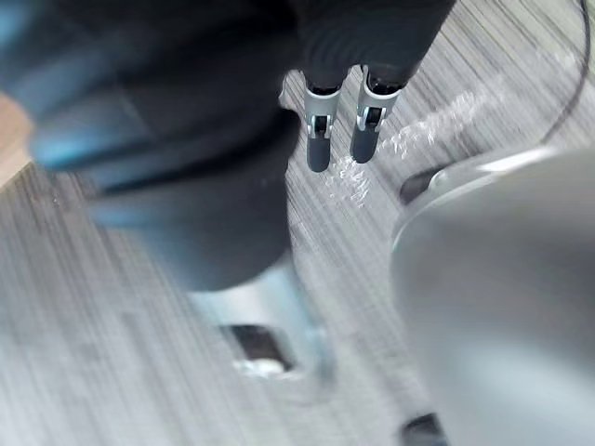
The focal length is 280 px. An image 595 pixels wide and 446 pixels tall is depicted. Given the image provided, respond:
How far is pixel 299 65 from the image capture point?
62mm

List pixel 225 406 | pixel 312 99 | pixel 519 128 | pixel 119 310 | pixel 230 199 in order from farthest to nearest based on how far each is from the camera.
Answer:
pixel 119 310, pixel 225 406, pixel 519 128, pixel 312 99, pixel 230 199

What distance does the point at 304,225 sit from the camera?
57.2 cm

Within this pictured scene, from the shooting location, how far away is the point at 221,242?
9.6 centimetres

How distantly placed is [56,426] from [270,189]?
1.037 m

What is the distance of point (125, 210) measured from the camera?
0.078 metres

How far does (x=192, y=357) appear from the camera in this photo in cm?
61.9

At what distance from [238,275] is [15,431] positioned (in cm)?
116.6

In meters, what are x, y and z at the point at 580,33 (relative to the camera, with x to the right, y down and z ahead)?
(0.513, -0.350, 0.472)

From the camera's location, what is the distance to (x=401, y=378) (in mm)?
500

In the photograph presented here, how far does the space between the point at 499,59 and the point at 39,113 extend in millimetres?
683

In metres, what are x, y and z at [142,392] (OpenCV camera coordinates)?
(-0.340, 0.372, 0.651)

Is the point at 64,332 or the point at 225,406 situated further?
the point at 64,332

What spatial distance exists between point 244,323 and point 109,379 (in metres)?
0.765

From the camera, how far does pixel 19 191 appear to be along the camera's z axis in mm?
825

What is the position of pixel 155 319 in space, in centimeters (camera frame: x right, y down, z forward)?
(-31.2, 20.2, 65.7)

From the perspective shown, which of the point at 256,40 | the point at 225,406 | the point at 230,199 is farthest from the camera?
the point at 225,406

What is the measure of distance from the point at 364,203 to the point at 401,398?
1.176 ft

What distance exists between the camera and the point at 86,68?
0.053 meters

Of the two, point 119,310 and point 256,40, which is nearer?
point 256,40

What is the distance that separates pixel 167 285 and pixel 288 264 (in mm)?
610

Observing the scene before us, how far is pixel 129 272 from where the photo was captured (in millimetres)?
690

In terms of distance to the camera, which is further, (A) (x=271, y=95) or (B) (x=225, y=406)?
(B) (x=225, y=406)
